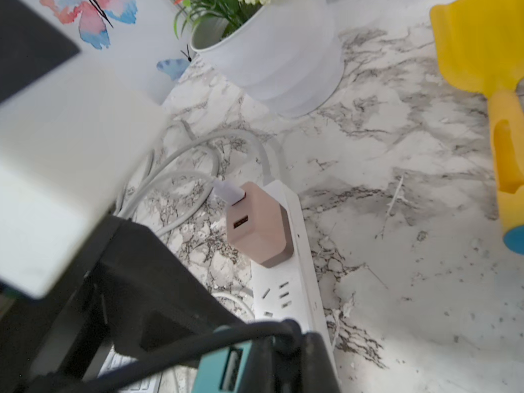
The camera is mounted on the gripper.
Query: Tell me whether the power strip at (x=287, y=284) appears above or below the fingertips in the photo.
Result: In the photo, the power strip at (x=287, y=284) is above the fingertips.
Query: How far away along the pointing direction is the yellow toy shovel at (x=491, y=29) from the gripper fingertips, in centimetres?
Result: About 20.5 cm.
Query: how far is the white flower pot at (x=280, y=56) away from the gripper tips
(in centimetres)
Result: Around 23.6 cm, I'd say.
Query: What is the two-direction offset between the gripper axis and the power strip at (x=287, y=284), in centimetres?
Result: Shift 0.5 cm right and 8.2 cm down.
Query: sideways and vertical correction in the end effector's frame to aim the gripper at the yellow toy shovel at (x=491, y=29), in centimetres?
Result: You'd move 15.7 cm right and 5.9 cm up.
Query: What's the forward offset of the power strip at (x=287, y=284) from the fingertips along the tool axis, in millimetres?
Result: Something like 108 mm.
